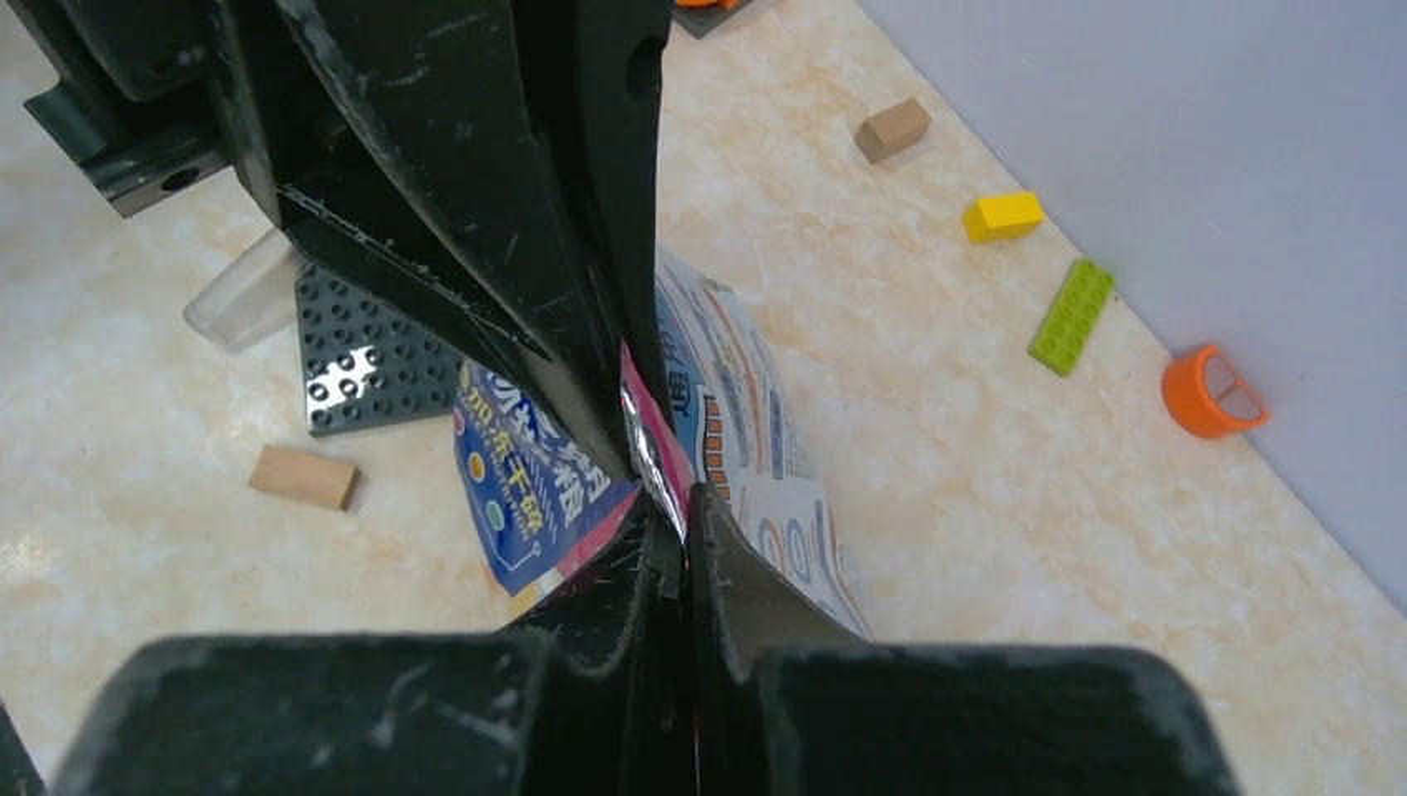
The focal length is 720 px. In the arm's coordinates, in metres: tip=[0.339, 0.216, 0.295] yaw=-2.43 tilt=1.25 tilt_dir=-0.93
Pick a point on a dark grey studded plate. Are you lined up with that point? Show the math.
Dark grey studded plate: pixel (379, 368)
Going straight down, the gripper lands at: (596, 618)
Gap right in the picture ≈ -0.135 m
Gap up in the picture ≈ 0.138 m
Picture right, in the arm's axes = (cos(yaw), sin(yaw)) = (cos(-2.43), sin(-2.43)) = (-0.757, -0.653)
Picture up, in the arm's axes = (-sin(yaw), cos(yaw)) = (0.653, -0.757)
Move = gap right * picture right + gap up * picture up = -0.135 * (-0.757, -0.653) + 0.138 * (0.653, -0.757) = (0.192, -0.016) m
New position = tip + move = (0.339, 0.216) + (0.192, -0.016) = (0.531, 0.200) m
Distance to move = sqrt(0.192^2 + (-0.016)^2) = 0.193 m
Lined up (within 0.02 m)? 0.193 >= 0.02, so no
